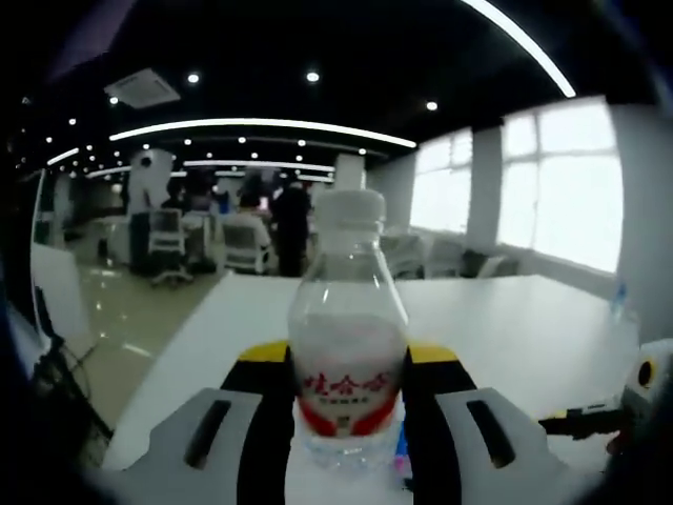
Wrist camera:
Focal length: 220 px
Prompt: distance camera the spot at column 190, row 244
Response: approximately 2.7 m

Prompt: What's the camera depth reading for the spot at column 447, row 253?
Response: approximately 2.4 m

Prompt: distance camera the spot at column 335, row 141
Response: approximately 4.8 m

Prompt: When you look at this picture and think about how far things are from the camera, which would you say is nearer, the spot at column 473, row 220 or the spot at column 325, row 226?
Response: the spot at column 325, row 226

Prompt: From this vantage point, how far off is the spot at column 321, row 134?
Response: approximately 4.6 m

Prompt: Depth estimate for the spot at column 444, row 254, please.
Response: approximately 2.4 m

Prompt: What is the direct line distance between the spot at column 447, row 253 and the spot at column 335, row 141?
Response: approximately 3.8 m

